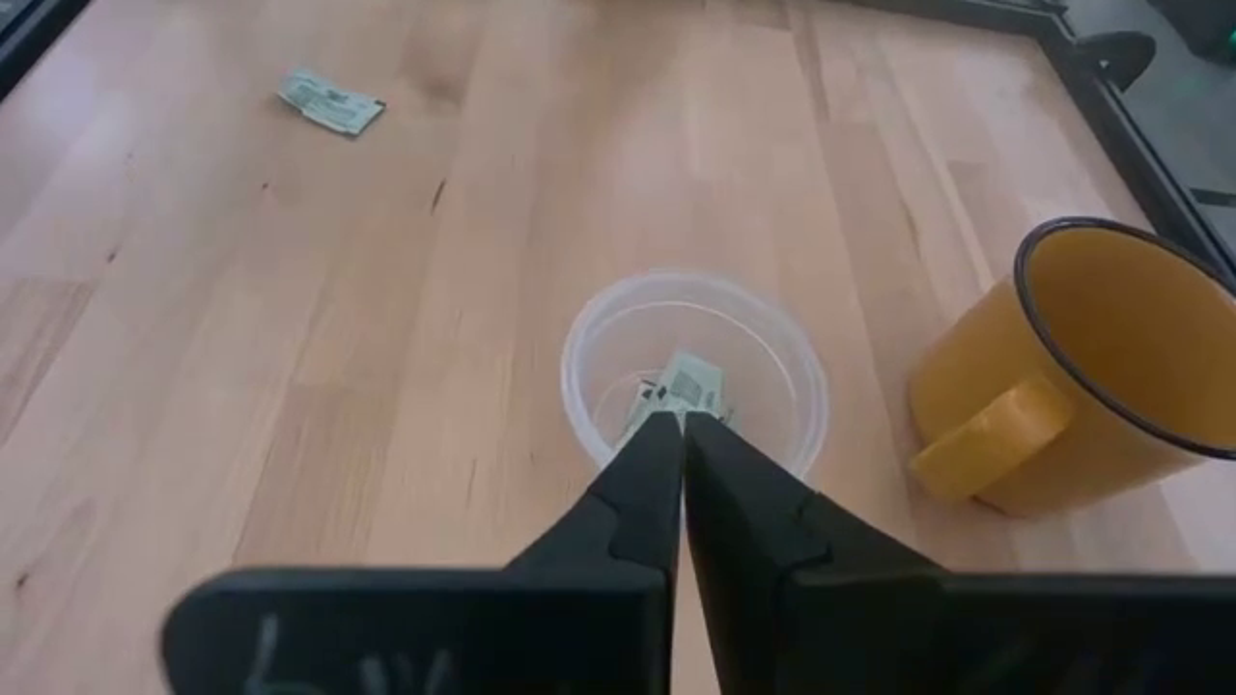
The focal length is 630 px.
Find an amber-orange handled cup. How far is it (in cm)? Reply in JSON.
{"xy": [1074, 383], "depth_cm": 22.2}
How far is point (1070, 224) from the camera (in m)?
0.265
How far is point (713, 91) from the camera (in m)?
0.434
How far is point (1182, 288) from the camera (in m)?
0.271
